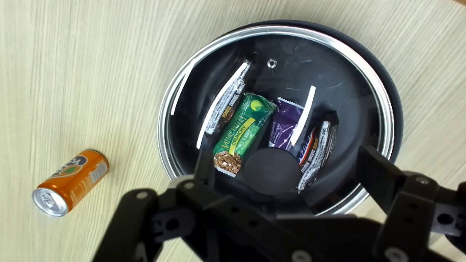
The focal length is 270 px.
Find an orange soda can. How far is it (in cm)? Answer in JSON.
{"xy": [60, 192], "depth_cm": 37.1}
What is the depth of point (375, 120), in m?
0.32
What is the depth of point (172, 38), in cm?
34.9
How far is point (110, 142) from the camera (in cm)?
44.3
